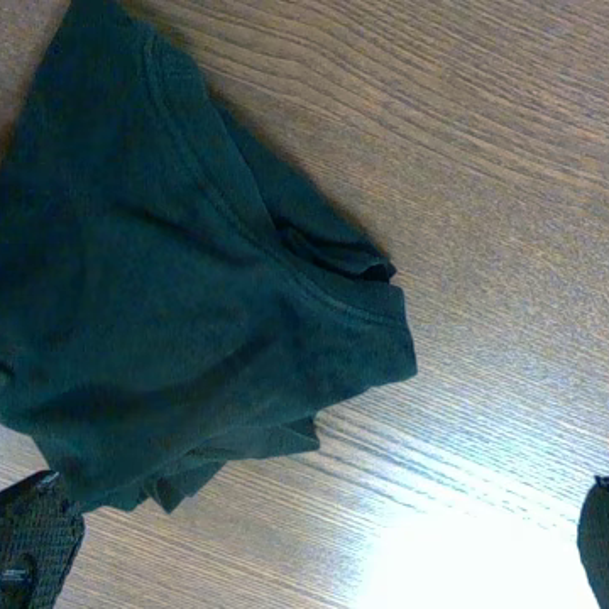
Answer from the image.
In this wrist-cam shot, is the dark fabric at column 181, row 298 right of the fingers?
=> Nope
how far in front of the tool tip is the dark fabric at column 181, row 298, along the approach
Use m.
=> 0.16
